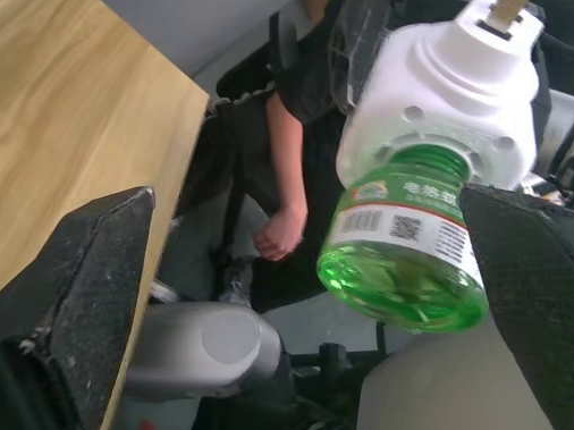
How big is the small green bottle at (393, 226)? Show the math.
True size ≈ 4.2 cm
Edge pixels: (385, 165), (408, 328)
Apparent size = √((408 - 385)² + (328 - 165)²) = 165 px
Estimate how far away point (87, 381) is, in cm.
6.7
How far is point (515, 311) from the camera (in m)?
0.082
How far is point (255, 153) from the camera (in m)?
0.924
